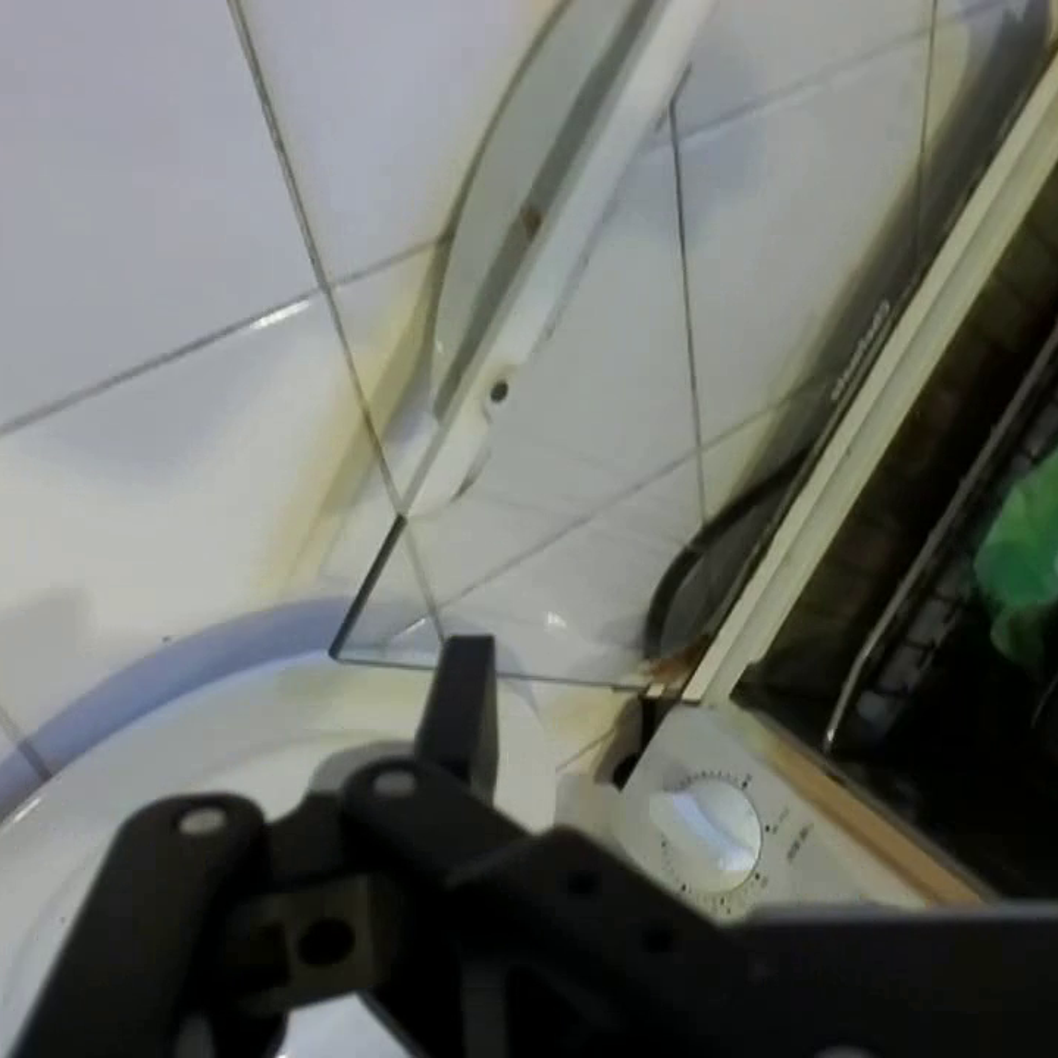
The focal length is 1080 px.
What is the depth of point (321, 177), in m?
0.246
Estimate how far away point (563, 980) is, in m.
0.084
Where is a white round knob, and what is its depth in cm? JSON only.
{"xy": [706, 820], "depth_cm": 38.0}
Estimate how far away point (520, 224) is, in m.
0.260
